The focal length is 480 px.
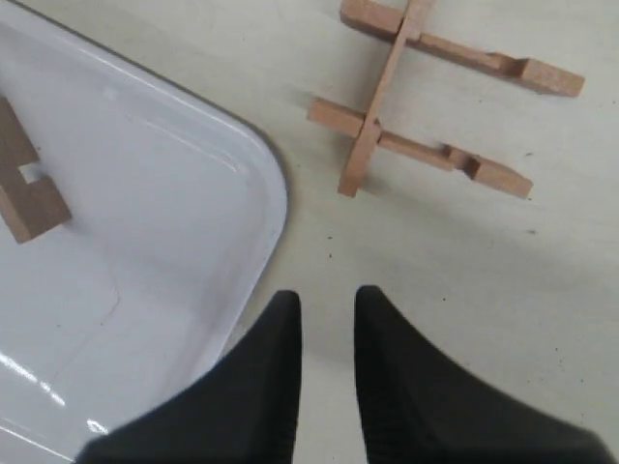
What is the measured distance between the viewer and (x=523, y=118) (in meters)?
0.169

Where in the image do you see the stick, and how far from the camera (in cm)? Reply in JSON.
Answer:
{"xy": [24, 188], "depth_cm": 17.7}

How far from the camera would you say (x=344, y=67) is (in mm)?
169

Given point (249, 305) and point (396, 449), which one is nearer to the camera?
point (396, 449)

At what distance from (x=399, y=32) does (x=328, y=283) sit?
0.324 ft

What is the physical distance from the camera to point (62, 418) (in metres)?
0.220

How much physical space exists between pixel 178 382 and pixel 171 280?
46 millimetres

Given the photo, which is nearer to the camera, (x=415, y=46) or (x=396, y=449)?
(x=396, y=449)

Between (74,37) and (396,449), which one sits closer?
(396,449)

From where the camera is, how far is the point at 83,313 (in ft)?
0.669

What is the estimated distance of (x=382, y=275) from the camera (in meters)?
0.190

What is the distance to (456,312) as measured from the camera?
7.58 inches

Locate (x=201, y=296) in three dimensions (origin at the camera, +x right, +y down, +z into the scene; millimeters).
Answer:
(-44, 34, 197)

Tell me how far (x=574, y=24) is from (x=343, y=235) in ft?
0.349

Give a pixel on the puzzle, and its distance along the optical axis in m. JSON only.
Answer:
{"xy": [361, 154], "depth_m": 0.152}

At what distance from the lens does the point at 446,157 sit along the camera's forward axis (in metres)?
0.166

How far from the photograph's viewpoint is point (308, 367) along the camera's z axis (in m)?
0.205

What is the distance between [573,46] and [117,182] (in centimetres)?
17.0

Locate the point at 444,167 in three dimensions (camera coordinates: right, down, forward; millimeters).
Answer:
(43, -15, 153)
